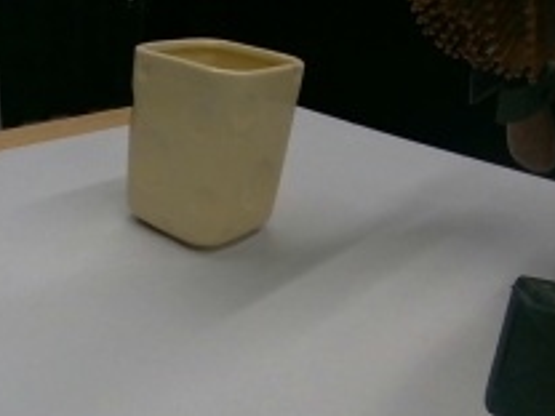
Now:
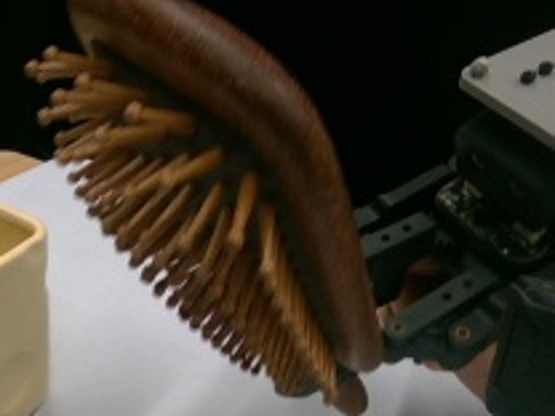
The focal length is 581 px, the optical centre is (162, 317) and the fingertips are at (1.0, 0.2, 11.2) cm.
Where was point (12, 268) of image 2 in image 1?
[283, 76]
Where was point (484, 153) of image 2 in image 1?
out of view
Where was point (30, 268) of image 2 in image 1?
[292, 84]
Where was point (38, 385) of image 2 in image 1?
[269, 201]
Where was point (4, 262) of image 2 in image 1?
[279, 68]
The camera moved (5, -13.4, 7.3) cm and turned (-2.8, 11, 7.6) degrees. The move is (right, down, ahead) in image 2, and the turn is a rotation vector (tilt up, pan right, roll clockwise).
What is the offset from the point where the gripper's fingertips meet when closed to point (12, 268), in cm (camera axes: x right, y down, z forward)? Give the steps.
Match in image 1: (283, 76)
Lens distortion: small
Without the rotation = (283, 76) rotated by (2.8, -11, -7.6) degrees = (137, 40)
Shift in y = 40 − 268 = -228 px
Pixels from centre = 40 − 317 = -277 px
Depth = (focal length × move down − pixels from centre × move ahead) / shift = (581 × (-13.4) − (-277) × 7.3) / (-228) = (-7785.4 − (-2022.1)) / (-228) = -5763.3 / (-228) = 25.3 cm
Right of the camera = (x − centre x) × depth / focal length = (12 − 162) × 25.3 / 581 = -6.5 cm
Down from the camera = (y − centre y) × depth / focal length = (268 − 317) × 25.3 / 581 = -2.1 cm
From the fingertips = (right, down, depth) − fingertips = (-6.5, -2.1, 25.3) − (1.0, 0.2, 11.2) = (-7.5, -2.3, 14.1) cm
Would closing now pinch that exact spot? no
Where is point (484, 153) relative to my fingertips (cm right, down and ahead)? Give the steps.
Match in image 1: out of view, so can't triangulate
Depth by eye ≈ 20.1 cm
Right of the camera = (x − centre x) × depth / focal length = (484 − 162) × 20.1 / 581 = 11.1 cm
Down from the camera = (y − centre y) × depth / focal length = (153 − 317) × 20.1 / 581 = -5.7 cm
From the fingertips = (right, down, depth) − fingertips = (11.1, -5.7, 20.1) − (1.0, 0.2, 11.2) = (10.1, -5.9, 8.9) cm
Would closing now pinch that exact spot? no
